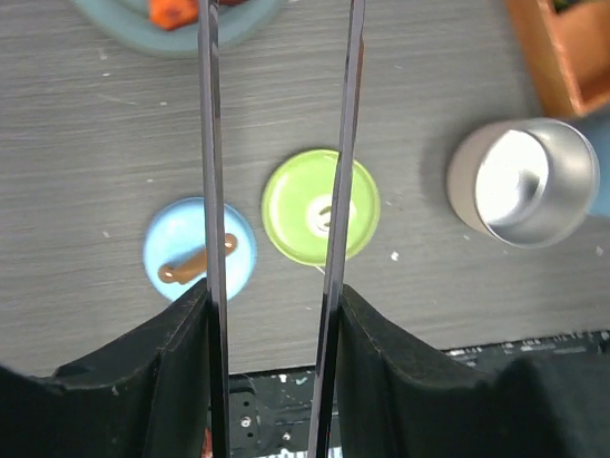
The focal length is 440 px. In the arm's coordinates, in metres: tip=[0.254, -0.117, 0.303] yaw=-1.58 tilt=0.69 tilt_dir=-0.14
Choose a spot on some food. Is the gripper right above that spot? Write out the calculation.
Food: pixel (173, 5)
Where the gripper would land: (245, 198)
Gap right in the image ≈ -0.061 m
Gap up in the image ≈ 0.163 m
Image right, in the arm's axes = (cos(yaw), sin(yaw)) = (cos(-1.58), sin(-1.58)) = (-0.009, -1.000)
Image up, in the arm's axes = (-sin(yaw), cos(yaw)) = (1.000, -0.009)
Move = gap right × image right + gap up × image up = -0.061 × (-0.009, -1.000) + 0.163 × (1.000, -0.009) = (0.164, 0.060) m
Goal = tip + move = (0.254, -0.117) + (0.164, 0.060) = (0.418, -0.057) m
Distance to move = √(0.164² + 0.060²) = 0.175 m
Lined up (within 0.02 m)? 0.175 ≥ 0.02, so no
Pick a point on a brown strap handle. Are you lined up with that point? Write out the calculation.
Brown strap handle: pixel (183, 274)
Where the gripper would land: (245, 198)
Gap right in the image ≈ -0.058 m
Gap up in the image ≈ -0.068 m
Image right, in the arm's axes = (cos(yaw), sin(yaw)) = (cos(-1.58), sin(-1.58)) = (-0.009, -1.000)
Image up, in the arm's axes = (-sin(yaw), cos(yaw)) = (1.000, -0.009)
Move = gap right × image right + gap up × image up = -0.058 × (-0.009, -1.000) + (-0.068) × (1.000, -0.009) = (-0.067, 0.059) m
Goal = tip + move = (0.254, -0.117) + (-0.067, 0.059) = (0.187, -0.058) m
Distance to move = √((-0.067)² + 0.059²) = 0.089 m
Lined up (within 0.02 m)? 0.089 ≥ 0.02, so no
